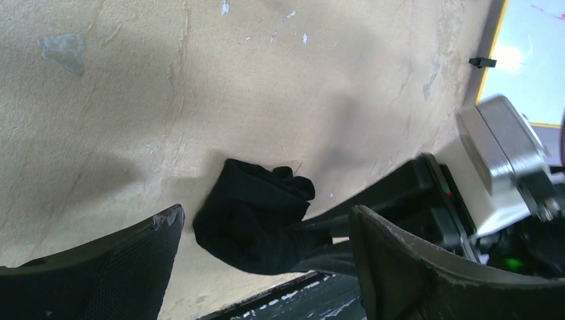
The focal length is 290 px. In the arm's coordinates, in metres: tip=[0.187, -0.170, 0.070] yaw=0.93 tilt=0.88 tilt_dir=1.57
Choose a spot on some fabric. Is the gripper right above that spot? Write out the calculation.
Fabric: at (256, 203)
Going straight down, the gripper lands at: (206, 175)
Error right in the image ~ 0.026 m
Error up in the image ~ -0.023 m
Image right, in the arm's axes = (cos(yaw), sin(yaw)) = (cos(0.93), sin(0.93)) = (0.598, 0.802)
Image up, in the arm's axes = (-sin(yaw), cos(yaw)) = (-0.802, 0.598)
Move = error right * image right + error up * image up = 0.026 * (0.598, 0.802) + (-0.023) * (-0.802, 0.598) = (0.034, 0.007) m
Target = tip + move = (0.187, -0.170) + (0.034, 0.007) = (0.221, -0.163) m
Distance to move = sqrt(0.034**2 + 0.007**2) = 0.035 m
Lined up (within 0.02 m)? 0.035 >= 0.02, so no
